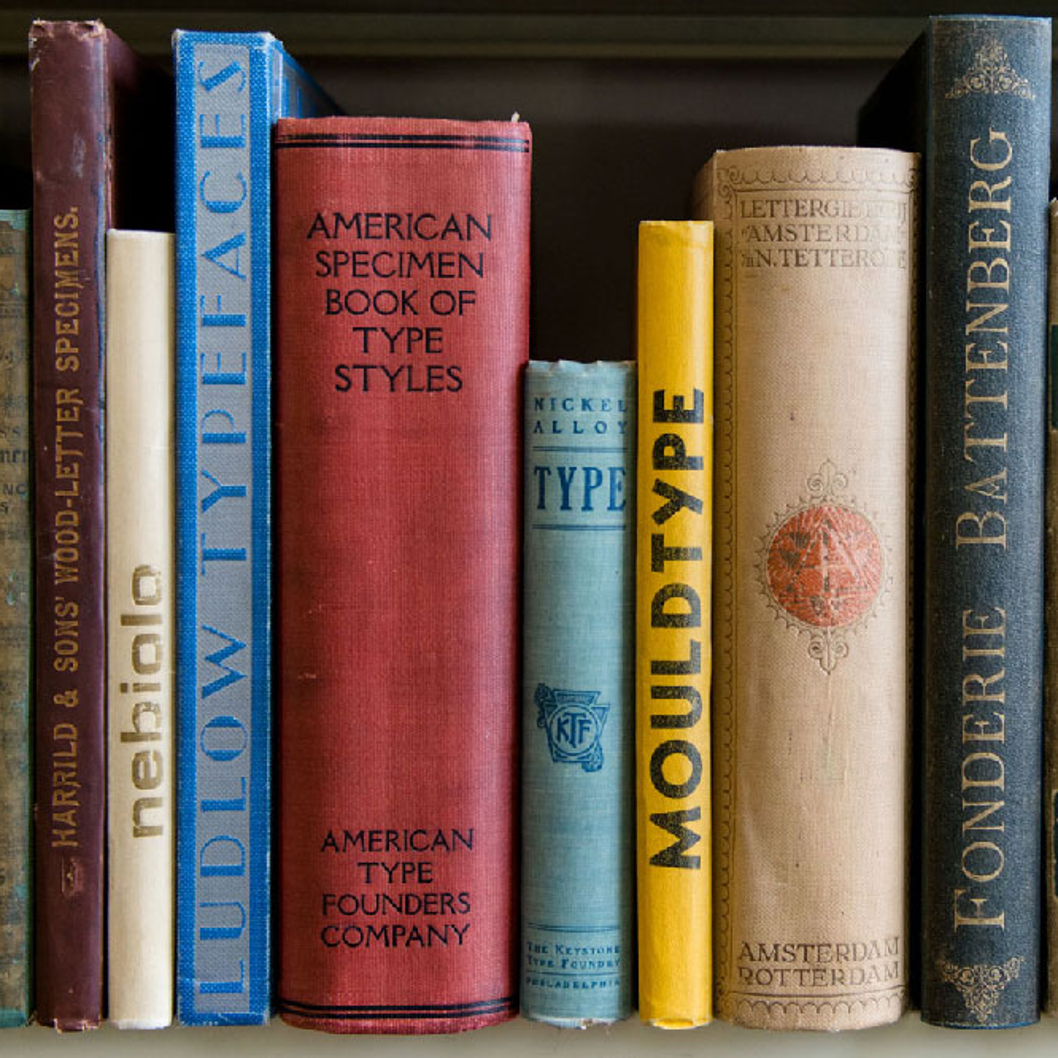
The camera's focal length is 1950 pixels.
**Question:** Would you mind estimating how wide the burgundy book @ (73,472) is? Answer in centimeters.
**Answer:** I'd put it at 1.8 centimeters.

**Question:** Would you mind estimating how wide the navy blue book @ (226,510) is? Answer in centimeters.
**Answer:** I'd put it at 2.5 centimeters.

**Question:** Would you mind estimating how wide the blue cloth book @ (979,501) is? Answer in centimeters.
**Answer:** I'd put it at 3.5 centimeters.

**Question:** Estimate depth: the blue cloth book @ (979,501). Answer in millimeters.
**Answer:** Approximately 559 millimeters.

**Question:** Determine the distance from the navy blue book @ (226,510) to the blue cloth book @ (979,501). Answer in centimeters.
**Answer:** Best guess: 21.5 centimeters.

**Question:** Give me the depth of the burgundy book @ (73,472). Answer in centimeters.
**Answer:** I'd estimate 55.1 centimeters.

